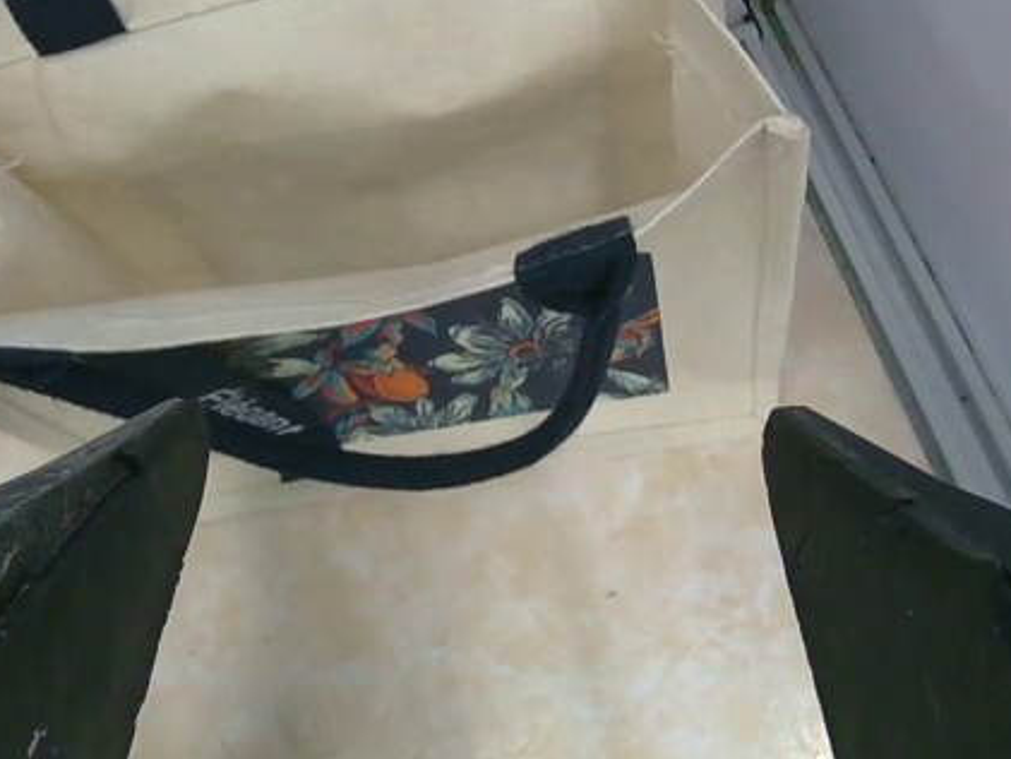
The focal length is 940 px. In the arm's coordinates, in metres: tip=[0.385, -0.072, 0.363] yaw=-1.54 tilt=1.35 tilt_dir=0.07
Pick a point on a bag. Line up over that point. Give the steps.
Bag: pixel (318, 138)
Going straight down, the gripper lands at: (609, 656)
Offset right in the image ≈ -0.113 m
Offset up in the image ≈ 0.205 m
Image right, in the arm's axes = (cos(yaw), sin(yaw)) = (cos(-1.54), sin(-1.54)) = (0.031, -1.000)
Image up, in the arm's axes = (-sin(yaw), cos(yaw)) = (1.000, 0.031)
Move = offset right * image right + offset up * image up = -0.113 * (0.031, -1.000) + 0.205 * (1.000, 0.031) = (0.201, 0.119) m
New position = tip + move = (0.385, -0.072) + (0.201, 0.119) = (0.586, 0.047) m
Length of the move = sqrt(0.201^2 + 0.119^2) = 0.234 m
Lined up before moving (within 0.02 m)? 0.234 >= 0.02, so no
